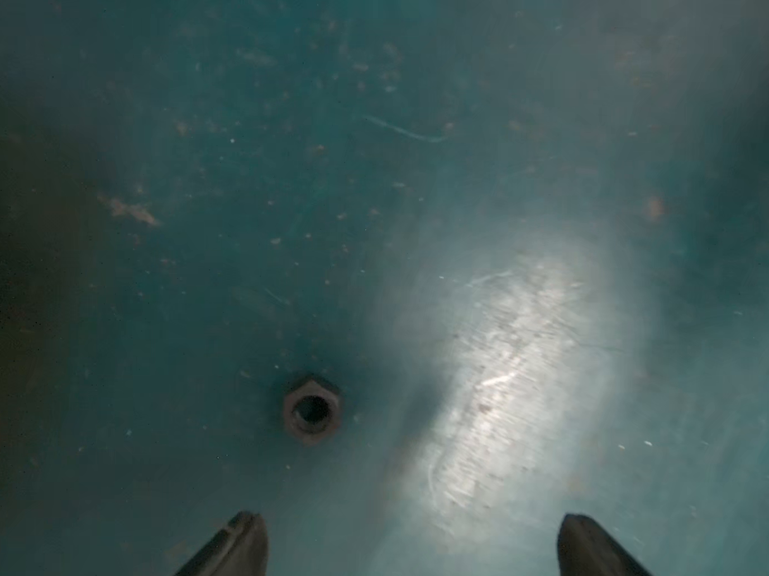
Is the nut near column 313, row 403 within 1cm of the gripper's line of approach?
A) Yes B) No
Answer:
B
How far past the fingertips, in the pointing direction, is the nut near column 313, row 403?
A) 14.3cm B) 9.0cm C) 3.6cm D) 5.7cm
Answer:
C
